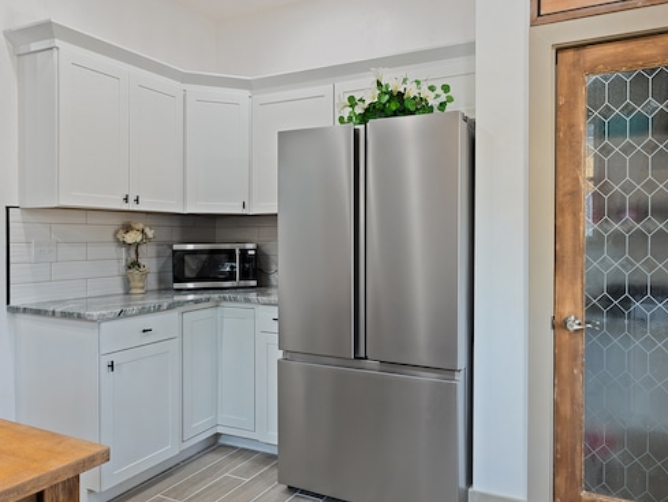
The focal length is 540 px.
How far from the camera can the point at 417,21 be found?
343cm

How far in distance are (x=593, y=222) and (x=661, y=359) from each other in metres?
0.61

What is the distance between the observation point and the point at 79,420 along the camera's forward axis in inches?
105

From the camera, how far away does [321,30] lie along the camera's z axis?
3.78 m

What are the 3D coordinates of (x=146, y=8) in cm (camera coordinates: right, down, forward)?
(-124, -161, 371)

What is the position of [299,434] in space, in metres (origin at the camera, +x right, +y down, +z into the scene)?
(-0.17, 0.91, 2.67)

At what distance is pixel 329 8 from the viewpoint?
375 centimetres

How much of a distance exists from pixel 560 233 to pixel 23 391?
275 centimetres

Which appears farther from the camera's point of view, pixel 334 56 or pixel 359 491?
pixel 334 56

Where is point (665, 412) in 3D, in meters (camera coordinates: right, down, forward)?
(1.34, 0.65, 2.07)

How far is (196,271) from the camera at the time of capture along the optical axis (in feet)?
11.7

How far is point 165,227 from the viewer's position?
3812 millimetres

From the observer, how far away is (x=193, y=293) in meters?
3.42

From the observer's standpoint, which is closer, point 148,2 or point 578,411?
point 578,411

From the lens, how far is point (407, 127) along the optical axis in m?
2.35

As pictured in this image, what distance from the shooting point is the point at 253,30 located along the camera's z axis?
13.4 feet

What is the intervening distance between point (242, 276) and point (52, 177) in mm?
1287

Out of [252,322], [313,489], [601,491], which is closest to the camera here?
[601,491]

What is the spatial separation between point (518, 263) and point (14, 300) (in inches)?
99.8

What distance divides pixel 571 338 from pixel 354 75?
202cm

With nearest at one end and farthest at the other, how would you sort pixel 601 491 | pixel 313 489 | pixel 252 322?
pixel 601 491 → pixel 313 489 → pixel 252 322

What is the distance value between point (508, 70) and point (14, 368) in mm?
2858

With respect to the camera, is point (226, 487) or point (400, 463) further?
point (226, 487)
